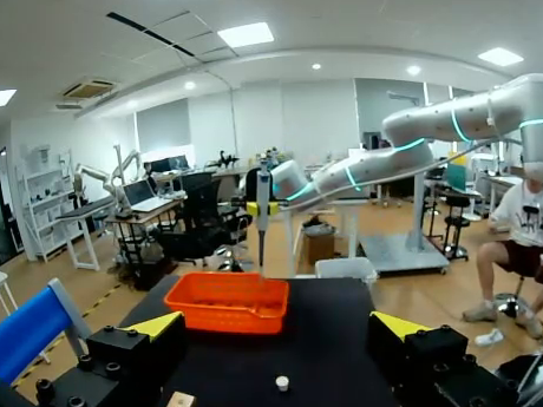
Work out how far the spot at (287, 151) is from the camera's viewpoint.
around 515 centimeters
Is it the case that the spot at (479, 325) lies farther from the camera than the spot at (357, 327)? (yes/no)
yes
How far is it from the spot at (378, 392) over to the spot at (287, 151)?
around 503 centimeters
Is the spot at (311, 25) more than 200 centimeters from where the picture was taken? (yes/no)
yes
